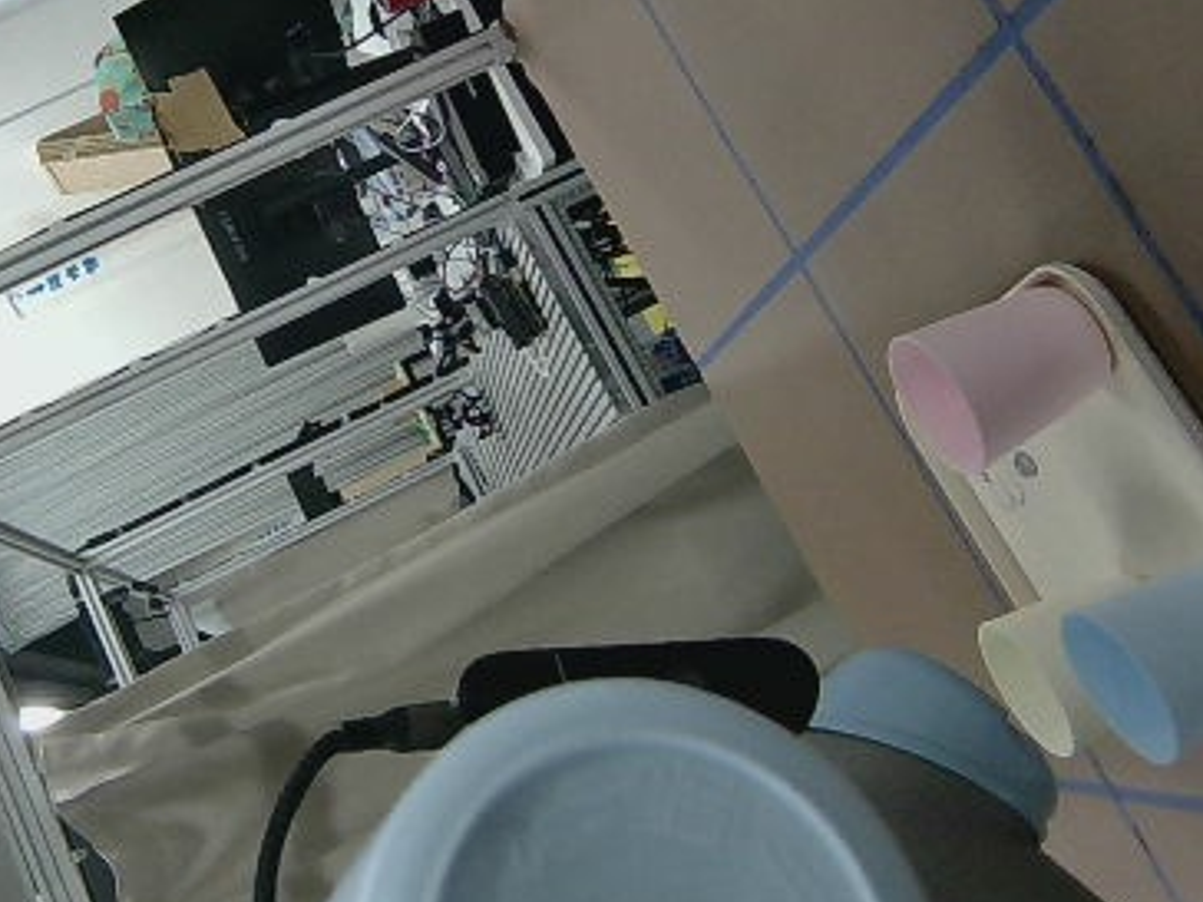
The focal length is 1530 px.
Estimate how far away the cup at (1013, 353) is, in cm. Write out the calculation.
Real size ≈ 10.4 cm
Edges: (910, 425), (1083, 305)
Size in the image = √((1083 - 910)² + (425 - 305)²) = 211 px
Distance from the camera = focal length × real size / size in the image = 1530 × 10.4 / 211 = 75.4 cm
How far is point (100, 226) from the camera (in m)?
1.516
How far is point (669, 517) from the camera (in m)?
1.996
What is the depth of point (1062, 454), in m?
0.841
